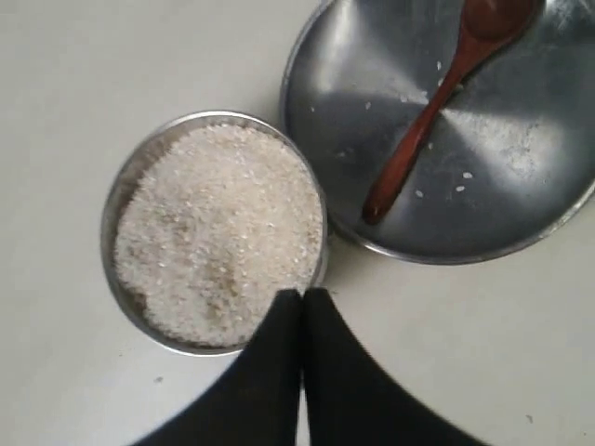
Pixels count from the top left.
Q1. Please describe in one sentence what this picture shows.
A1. A round metal bowl filled with white rice sits on a pale surface beside a grey metal plate holding a reddish-brown spoon, with the dark tip of a gripper visible at the bottom edge.

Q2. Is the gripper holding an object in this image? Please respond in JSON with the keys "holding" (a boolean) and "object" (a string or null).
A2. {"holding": false, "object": null}

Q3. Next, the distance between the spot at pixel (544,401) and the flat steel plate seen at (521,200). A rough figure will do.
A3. 11 centimeters

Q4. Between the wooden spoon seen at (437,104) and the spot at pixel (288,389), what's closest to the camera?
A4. the spot at pixel (288,389)

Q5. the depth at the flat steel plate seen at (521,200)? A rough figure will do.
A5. 27 centimeters

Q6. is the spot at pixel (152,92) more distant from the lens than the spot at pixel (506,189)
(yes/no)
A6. yes

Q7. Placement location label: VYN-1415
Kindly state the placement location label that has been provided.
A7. VYN-1415

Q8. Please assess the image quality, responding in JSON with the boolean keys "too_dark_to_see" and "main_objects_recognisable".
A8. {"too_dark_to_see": false, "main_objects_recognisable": true}

